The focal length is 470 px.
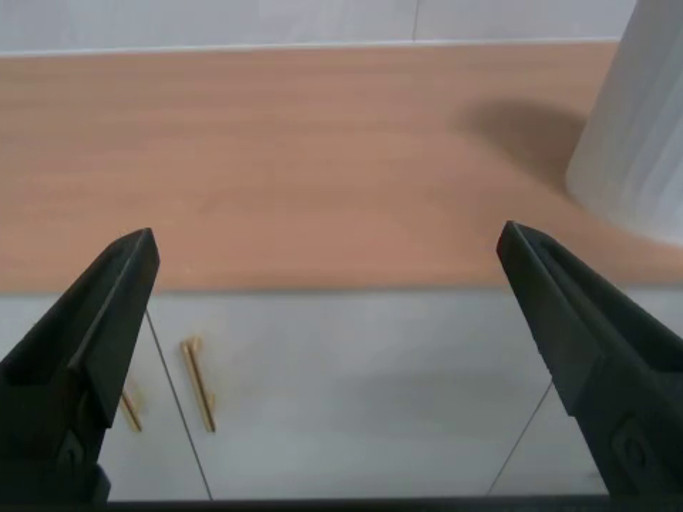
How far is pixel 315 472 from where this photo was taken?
2.153 ft

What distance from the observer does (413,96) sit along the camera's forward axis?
652 mm

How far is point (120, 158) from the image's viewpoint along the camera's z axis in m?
0.486

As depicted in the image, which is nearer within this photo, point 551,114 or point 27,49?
point 551,114

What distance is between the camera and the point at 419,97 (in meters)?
0.648

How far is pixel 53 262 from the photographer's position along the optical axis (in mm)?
353

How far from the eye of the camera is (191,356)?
40.9 centimetres

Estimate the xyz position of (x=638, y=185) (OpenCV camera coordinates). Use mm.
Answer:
(238, -57, 394)

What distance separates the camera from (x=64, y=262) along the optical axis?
35.4cm

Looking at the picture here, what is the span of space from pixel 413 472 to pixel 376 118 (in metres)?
0.504

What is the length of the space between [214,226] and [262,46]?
1.794ft

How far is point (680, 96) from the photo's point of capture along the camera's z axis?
1.150ft

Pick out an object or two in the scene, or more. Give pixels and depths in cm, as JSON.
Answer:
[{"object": "pale cabinet fronts", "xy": [367, 386], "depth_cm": 49.2}, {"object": "wooden countertop", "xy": [269, 157], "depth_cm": 50.0}, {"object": "white ribbed holder", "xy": [675, 114], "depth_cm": 35.7}]

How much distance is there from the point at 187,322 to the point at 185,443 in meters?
0.258

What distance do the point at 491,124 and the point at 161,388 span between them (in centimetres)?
49.3

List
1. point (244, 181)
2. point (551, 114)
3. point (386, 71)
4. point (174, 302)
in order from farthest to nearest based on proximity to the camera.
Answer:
1. point (386, 71)
2. point (551, 114)
3. point (244, 181)
4. point (174, 302)

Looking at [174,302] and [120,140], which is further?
[120,140]

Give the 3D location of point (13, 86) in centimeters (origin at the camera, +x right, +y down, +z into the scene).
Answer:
(-49.9, -26.0, 65.1)
